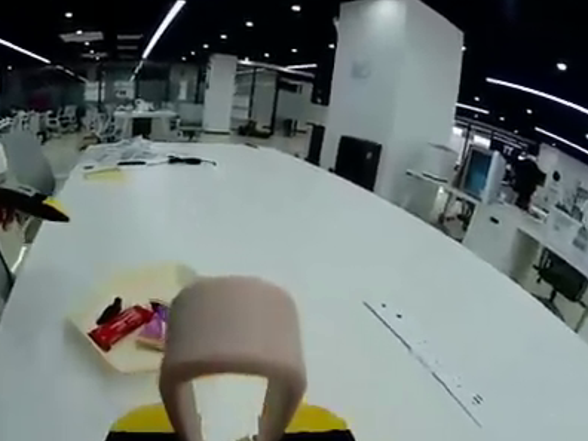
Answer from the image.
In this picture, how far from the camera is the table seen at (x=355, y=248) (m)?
I'd say 0.73 m.
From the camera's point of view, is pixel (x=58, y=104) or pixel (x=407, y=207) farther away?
It's pixel (x=58, y=104).
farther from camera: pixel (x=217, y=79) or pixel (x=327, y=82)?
It would be pixel (x=217, y=79).
